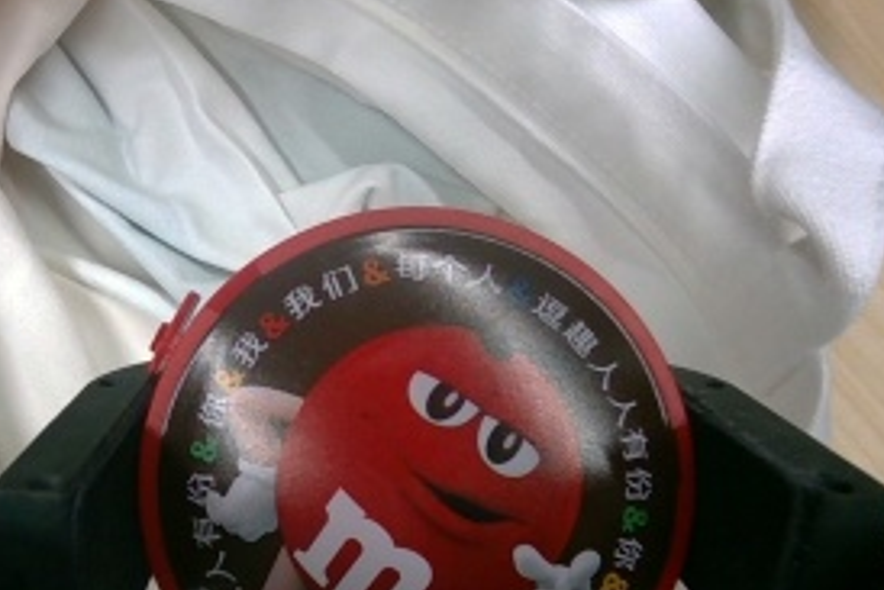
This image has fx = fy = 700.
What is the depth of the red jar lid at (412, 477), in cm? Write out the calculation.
True span ~ 5.6 cm
Edge pixels: (143, 477), (692, 477)
Span in pixels = 692 - 143 = 549 px
Depth = focal length * true span / span in pixels = 700 * 5.6 / 549 = 7.1 cm
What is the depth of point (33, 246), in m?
0.217
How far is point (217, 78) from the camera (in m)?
0.233
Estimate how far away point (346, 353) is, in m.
0.070
